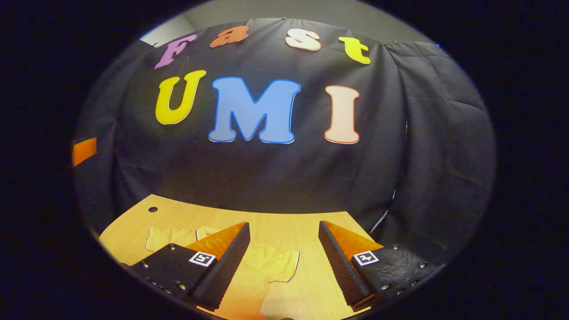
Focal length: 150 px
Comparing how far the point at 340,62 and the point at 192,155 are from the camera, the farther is the point at 192,155.
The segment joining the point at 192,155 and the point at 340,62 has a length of 59.3 cm.
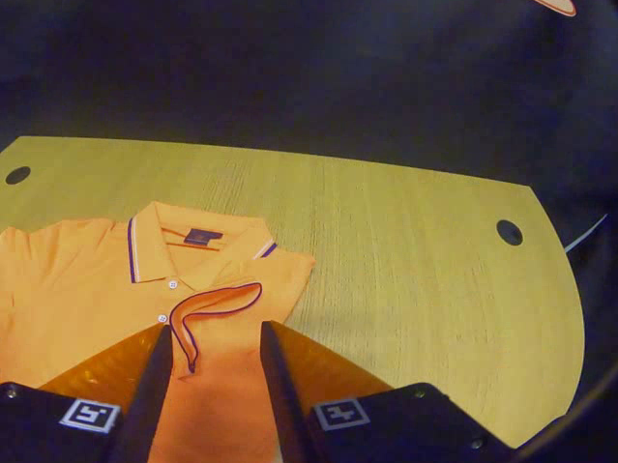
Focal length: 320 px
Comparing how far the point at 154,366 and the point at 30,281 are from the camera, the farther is the point at 30,281.
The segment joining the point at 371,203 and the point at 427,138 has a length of 18.4 cm.
